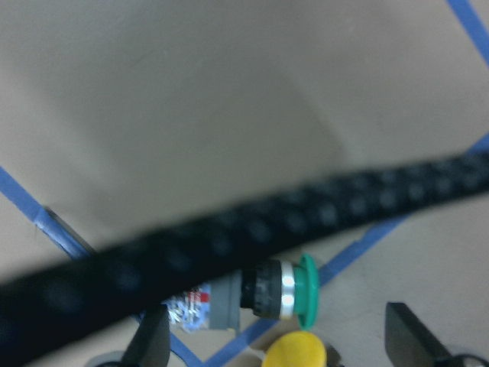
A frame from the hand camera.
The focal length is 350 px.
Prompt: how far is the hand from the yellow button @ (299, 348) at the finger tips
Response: about 0.064 metres

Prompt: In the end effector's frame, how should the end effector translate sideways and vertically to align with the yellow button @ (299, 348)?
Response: right 0.019 metres and down 0.044 metres

